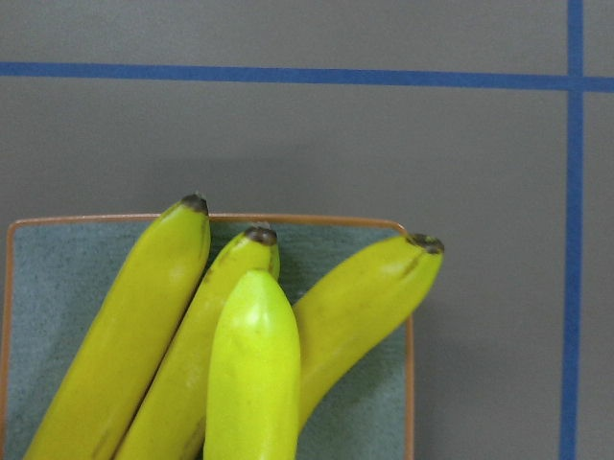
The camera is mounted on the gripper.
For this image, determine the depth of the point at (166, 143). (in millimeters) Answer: 300 mm from the camera.
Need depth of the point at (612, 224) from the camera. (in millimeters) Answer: Close to 280 mm.
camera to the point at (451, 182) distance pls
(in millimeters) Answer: 288 mm or so.
